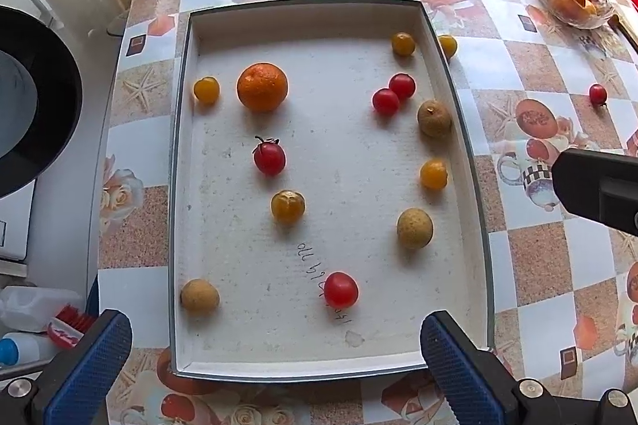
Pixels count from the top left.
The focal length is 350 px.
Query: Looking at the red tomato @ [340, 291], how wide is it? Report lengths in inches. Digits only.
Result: 0.9
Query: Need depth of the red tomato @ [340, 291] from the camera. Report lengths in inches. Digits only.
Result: 8.6
